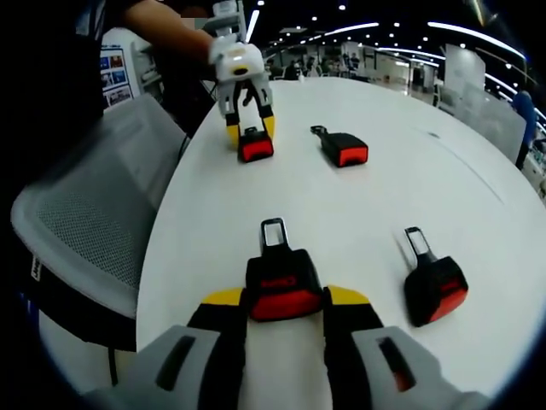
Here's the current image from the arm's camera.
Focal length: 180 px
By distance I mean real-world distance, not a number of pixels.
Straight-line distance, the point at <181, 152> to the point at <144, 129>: 11.5 centimeters.
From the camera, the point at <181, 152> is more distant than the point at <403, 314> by 27.3 centimeters.
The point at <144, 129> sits 26.6 centimeters from the camera.
